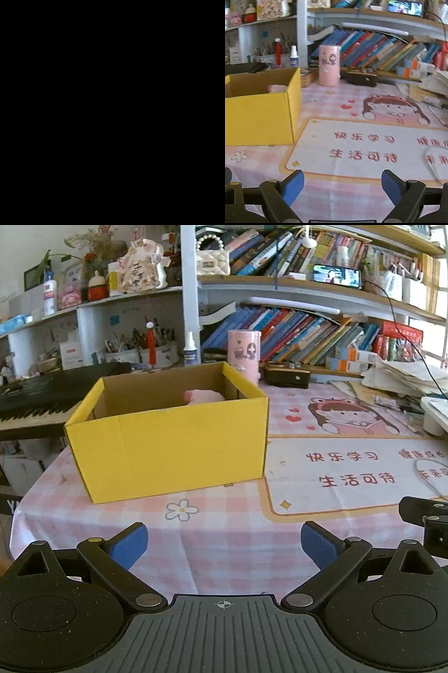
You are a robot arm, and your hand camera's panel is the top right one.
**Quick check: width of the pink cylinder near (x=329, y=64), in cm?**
8.3 centimetres

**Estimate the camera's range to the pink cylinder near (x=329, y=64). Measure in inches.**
24.4 inches

